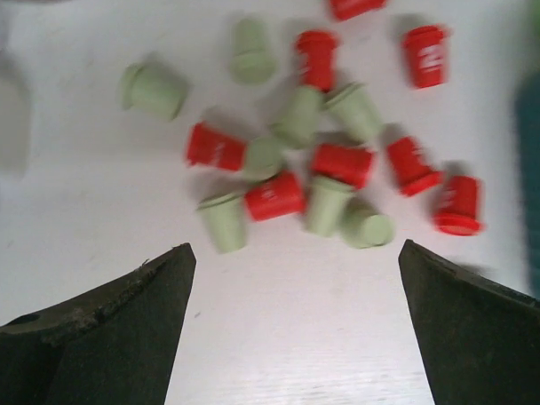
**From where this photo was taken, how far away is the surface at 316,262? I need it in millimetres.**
About 285 millimetres

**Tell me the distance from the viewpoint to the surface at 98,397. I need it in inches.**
About 2.9 inches

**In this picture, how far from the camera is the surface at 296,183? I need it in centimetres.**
About 25.7 centimetres

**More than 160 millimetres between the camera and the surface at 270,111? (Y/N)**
Y

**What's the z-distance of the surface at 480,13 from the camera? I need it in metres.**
About 0.298 metres

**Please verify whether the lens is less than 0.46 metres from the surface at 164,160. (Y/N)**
Y

